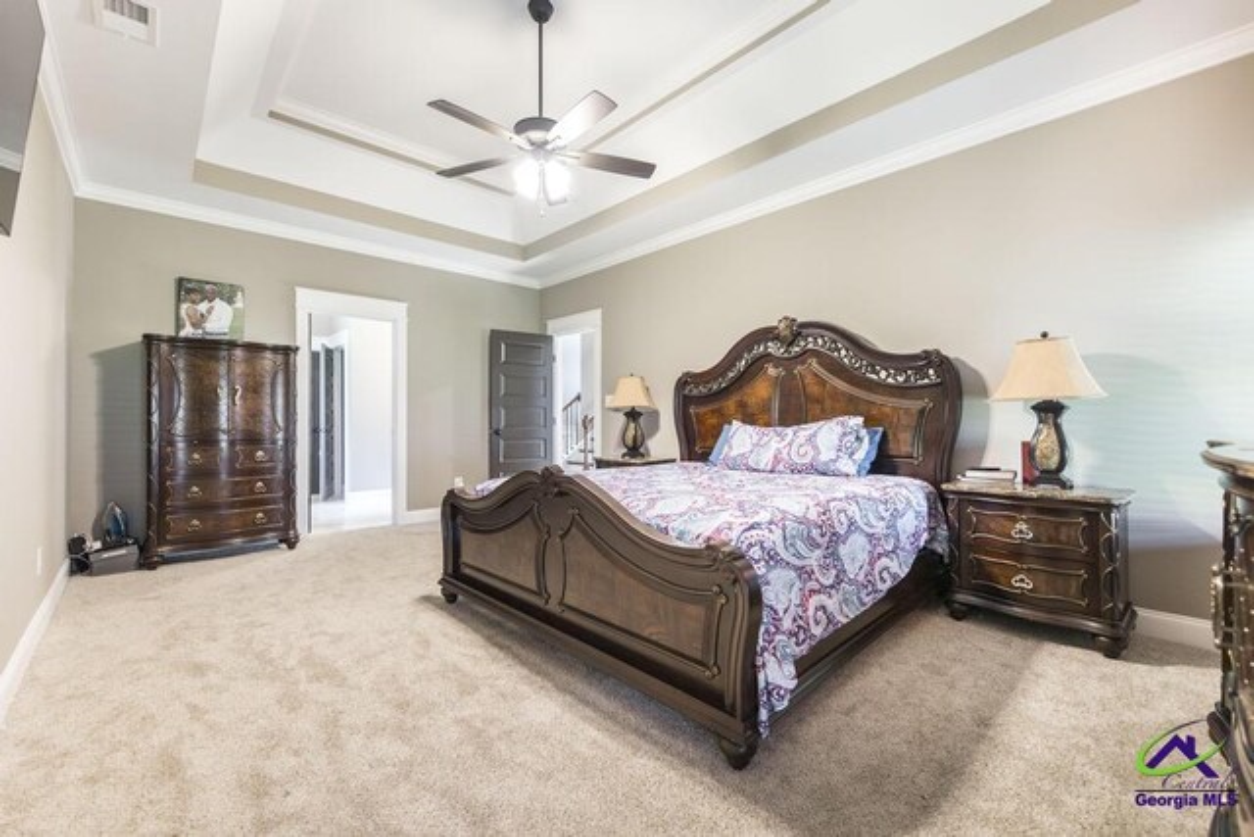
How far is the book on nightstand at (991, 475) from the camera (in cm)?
299.4
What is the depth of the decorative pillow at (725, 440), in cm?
411.3
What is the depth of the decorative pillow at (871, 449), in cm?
343.6
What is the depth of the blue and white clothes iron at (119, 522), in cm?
398.6
